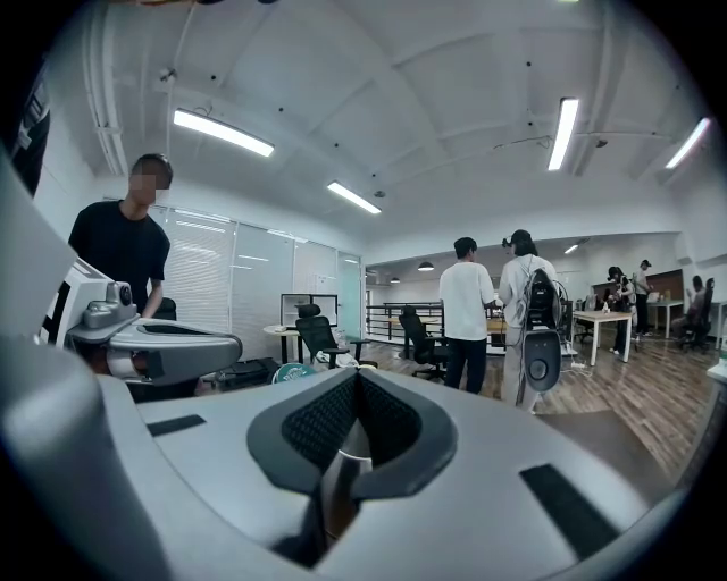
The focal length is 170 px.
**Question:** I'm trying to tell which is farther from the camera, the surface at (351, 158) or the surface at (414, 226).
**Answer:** The surface at (414, 226)

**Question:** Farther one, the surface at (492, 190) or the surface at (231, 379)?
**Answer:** The surface at (492, 190)

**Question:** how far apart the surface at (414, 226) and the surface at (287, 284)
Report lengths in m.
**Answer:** 3.16m

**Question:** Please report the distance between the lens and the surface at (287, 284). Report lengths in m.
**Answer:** 3.05m

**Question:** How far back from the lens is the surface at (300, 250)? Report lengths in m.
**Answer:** 3.30m

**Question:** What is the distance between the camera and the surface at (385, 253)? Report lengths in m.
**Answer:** 4.44m

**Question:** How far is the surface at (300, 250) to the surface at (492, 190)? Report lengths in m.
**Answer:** 4.23m

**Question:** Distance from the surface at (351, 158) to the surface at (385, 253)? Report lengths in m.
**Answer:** 2.41m

